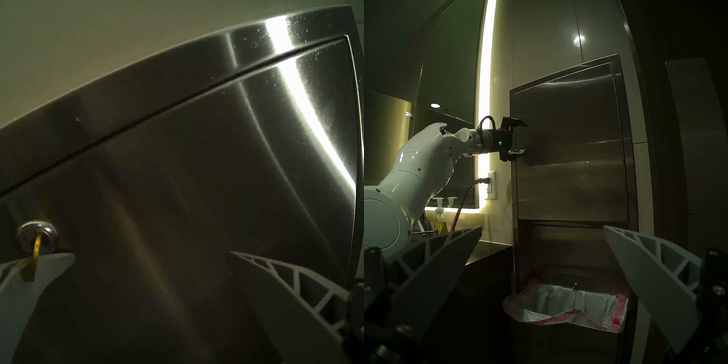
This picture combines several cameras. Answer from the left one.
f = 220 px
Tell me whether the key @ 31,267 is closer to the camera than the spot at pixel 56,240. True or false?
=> True.
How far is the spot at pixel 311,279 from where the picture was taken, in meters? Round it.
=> 0.07 meters, roughly.
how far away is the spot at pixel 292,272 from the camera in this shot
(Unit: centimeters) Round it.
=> Maybe 8 centimeters.
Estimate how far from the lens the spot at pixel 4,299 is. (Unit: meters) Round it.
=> That's 0.06 meters.
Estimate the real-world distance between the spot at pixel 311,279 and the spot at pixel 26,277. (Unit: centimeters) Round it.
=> Roughly 10 centimeters.
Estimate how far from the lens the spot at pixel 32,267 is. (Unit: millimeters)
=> Looks like 73 millimeters.
